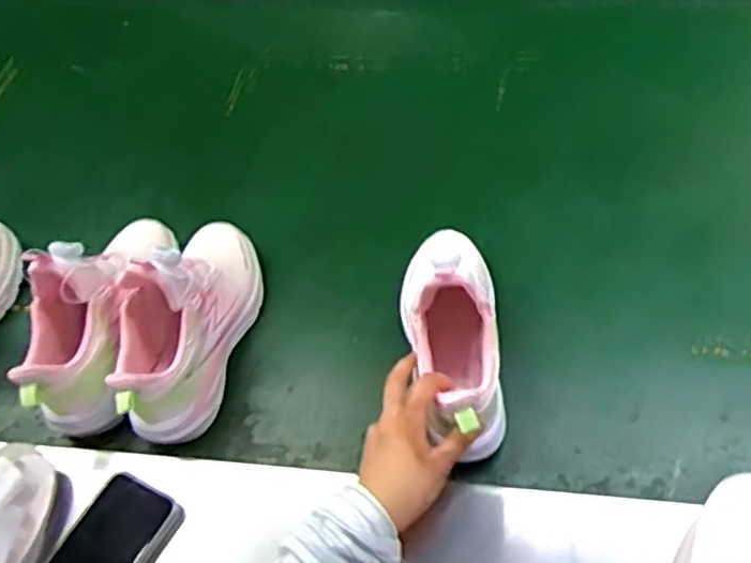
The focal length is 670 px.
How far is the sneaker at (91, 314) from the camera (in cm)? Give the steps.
Opposite edges: (143, 218), (73, 437)
Physical span across the view ≈ 22.9 cm
Apparent span = √((143 − 73)² + (437 − 218)²) = 230 px
Depth = focal length × physical span / apparent span = 670 × 22.9 / 230 = 66.7 cm
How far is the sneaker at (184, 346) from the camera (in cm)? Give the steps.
Opposite edges: (228, 222), (140, 437)
Physical span across the view ≈ 23.0 cm
Apparent span = √((228 − 140)² + (437 − 222)²) = 232 px
Depth = focal length × physical span / apparent span = 670 × 23.0 / 232 = 66.4 cm
